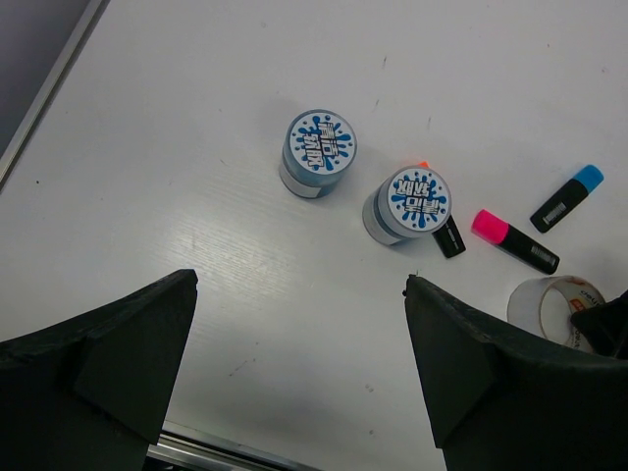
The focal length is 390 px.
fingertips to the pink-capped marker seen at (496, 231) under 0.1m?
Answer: No.
